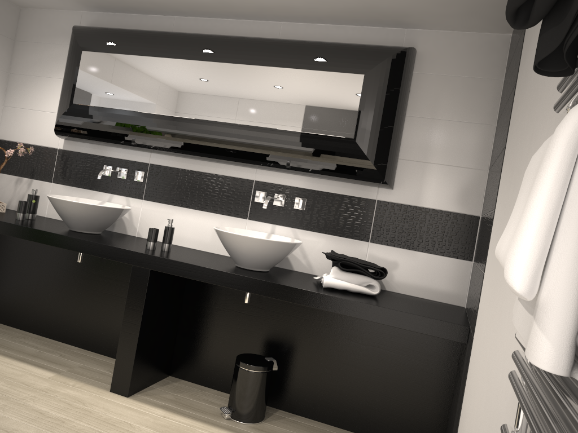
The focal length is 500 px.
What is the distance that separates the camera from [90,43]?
3.67 m

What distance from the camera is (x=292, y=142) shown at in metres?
3.15

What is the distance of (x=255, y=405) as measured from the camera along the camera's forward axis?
2856mm

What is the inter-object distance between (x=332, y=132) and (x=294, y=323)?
3.97ft

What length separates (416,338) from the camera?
9.56 feet

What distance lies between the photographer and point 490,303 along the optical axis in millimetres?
1732

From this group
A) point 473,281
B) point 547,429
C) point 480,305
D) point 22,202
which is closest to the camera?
point 547,429

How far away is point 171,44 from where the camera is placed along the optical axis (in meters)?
3.47

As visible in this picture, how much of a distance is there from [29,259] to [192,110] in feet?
5.71

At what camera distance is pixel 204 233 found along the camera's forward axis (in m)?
3.57

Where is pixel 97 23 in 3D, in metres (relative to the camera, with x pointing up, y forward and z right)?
(1.40, 3.97, -1.52)

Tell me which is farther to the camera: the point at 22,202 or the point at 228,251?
the point at 22,202

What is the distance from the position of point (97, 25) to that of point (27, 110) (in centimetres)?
92

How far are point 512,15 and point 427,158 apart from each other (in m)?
2.44

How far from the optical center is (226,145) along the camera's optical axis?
3.31 meters

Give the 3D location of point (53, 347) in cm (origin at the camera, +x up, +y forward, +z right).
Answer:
(-104, 354, -167)

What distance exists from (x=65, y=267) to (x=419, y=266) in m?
2.52

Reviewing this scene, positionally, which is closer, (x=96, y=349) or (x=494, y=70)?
(x=494, y=70)

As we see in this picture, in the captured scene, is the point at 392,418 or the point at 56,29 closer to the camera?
the point at 392,418

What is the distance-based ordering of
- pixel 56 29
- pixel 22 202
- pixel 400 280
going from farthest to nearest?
pixel 56 29, pixel 22 202, pixel 400 280

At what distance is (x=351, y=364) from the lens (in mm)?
3015

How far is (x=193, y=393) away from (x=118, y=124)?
6.25ft

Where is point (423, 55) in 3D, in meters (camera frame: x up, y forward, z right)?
(0.92, 3.19, 0.85)
